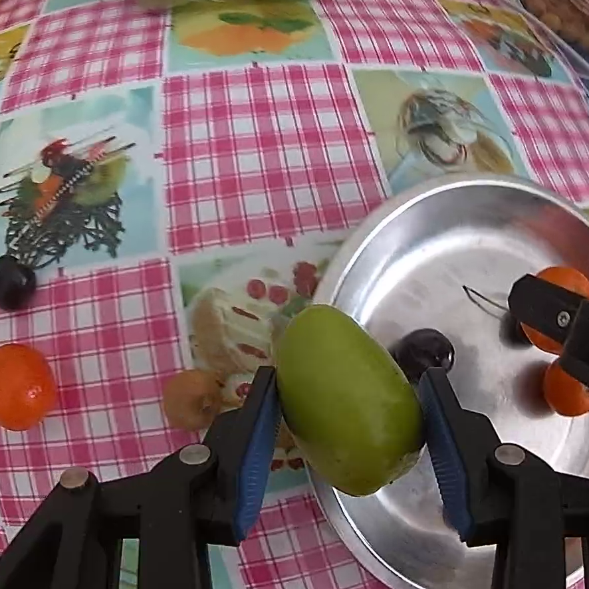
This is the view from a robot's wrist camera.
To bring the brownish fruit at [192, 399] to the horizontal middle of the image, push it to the right.
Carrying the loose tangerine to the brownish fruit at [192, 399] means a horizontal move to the right in the frame.
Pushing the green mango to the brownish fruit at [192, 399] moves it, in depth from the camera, farther
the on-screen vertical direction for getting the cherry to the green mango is down
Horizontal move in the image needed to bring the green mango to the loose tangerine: left.
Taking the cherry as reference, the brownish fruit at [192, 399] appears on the right side in the photo.
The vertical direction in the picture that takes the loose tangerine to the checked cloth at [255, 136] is up.
